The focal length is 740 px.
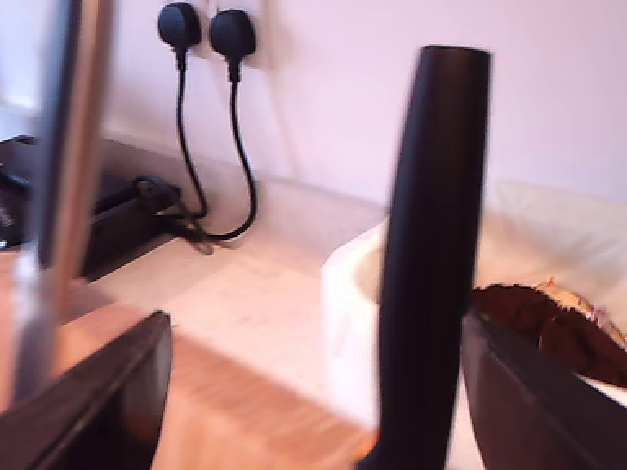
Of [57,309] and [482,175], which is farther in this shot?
[57,309]

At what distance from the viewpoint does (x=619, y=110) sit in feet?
1.85

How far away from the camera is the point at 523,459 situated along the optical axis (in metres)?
0.11

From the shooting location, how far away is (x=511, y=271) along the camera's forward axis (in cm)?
54.2

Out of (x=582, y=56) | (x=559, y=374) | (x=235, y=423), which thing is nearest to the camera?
(x=559, y=374)

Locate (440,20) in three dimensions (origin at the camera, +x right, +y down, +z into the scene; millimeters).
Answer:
(107, -182, 616)

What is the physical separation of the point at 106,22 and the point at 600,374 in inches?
12.55

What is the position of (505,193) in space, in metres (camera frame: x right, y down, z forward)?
(0.142, -0.031, 0.553)

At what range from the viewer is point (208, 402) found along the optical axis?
24.5 cm

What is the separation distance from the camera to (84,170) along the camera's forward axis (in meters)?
0.27

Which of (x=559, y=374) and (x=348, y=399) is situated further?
(x=348, y=399)

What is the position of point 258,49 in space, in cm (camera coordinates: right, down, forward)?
(-5.6, -19.0, 74.7)

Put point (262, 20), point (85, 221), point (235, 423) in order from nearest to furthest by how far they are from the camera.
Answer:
point (235, 423) → point (85, 221) → point (262, 20)

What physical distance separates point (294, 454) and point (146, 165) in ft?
2.42

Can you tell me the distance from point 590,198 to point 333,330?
0.20m

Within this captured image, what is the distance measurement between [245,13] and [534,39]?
0.971ft

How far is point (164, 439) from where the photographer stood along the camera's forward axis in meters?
0.26

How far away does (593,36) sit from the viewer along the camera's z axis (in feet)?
1.81

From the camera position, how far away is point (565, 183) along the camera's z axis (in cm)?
61.5

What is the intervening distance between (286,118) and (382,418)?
0.60m

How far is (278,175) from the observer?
809 millimetres

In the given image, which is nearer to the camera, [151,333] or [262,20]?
[151,333]
